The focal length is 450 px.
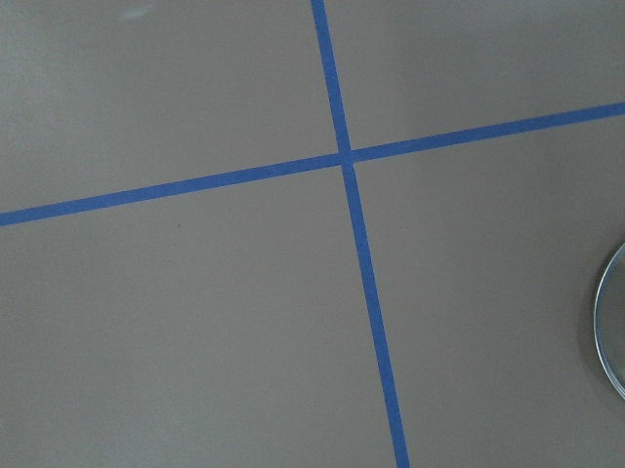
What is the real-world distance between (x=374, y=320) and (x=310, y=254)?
0.073m

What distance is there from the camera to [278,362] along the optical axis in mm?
360

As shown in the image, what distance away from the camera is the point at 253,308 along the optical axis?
360 millimetres

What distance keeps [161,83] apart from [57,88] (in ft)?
0.275

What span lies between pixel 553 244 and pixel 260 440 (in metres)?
0.281

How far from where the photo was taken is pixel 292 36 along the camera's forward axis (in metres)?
0.363

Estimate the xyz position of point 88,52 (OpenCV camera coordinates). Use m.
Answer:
(-0.179, -0.147, 0.362)

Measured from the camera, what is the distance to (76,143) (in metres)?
0.361

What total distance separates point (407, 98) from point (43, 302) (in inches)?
13.09

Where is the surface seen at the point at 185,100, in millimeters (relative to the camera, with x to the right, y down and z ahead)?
(-102, -108, 362)

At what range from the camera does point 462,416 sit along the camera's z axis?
0.361 metres

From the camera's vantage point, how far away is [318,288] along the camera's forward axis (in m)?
0.361

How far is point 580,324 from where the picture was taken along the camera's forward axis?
36.3 cm

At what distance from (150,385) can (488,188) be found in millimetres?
312

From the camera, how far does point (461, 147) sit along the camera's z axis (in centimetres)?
36.4

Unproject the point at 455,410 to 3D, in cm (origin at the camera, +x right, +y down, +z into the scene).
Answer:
(11.4, 14.0, 36.1)

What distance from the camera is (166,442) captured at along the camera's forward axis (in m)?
0.359

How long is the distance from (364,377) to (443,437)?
0.259ft
